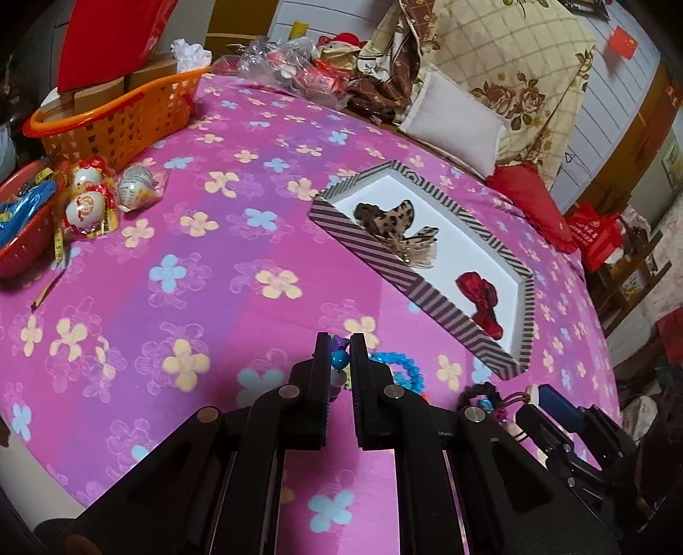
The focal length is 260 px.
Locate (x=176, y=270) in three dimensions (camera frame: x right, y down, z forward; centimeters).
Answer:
(-15.3, -0.9, 21.6)

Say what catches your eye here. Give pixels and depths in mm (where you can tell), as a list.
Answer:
- orange basket (124, 113)
- red bowl (26, 231)
- blue-green bead bracelet (404, 369)
- red bow (480, 299): 318 mm
- leopard bow (386, 220): 256 mm
- multicoloured bead bracelet (340, 361)

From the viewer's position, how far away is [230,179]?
0.971 feet

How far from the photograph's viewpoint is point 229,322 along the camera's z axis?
0.21 metres

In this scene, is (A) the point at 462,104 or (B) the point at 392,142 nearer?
(B) the point at 392,142

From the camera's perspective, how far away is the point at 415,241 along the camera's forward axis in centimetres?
31.8

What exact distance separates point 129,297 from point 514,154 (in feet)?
4.24

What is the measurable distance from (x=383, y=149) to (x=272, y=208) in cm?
36.1

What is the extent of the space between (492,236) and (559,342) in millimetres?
256

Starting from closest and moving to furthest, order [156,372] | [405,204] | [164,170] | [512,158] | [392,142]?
[156,372]
[405,204]
[164,170]
[392,142]
[512,158]

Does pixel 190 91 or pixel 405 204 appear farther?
pixel 190 91

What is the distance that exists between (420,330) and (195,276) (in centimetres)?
23.4

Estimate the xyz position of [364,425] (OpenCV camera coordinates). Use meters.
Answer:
(0.008, 0.042, 0.067)

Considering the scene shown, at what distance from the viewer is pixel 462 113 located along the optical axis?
770 mm

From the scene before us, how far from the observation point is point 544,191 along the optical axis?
2.410 feet

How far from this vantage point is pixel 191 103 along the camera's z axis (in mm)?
324

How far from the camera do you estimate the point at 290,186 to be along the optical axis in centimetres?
33.3

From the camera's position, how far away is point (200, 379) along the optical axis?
0.17 m
